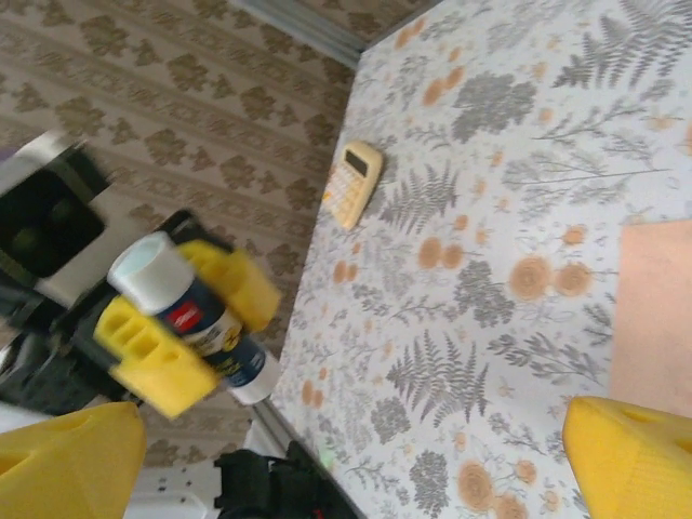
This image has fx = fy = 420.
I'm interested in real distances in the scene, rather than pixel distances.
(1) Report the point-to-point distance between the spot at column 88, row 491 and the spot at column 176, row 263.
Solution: ~0.09 metres
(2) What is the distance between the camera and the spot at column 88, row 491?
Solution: About 0.08 metres.
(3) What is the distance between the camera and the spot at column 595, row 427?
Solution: The depth is 0.08 metres.
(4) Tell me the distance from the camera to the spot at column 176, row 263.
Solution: Roughly 0.16 metres from the viewpoint.
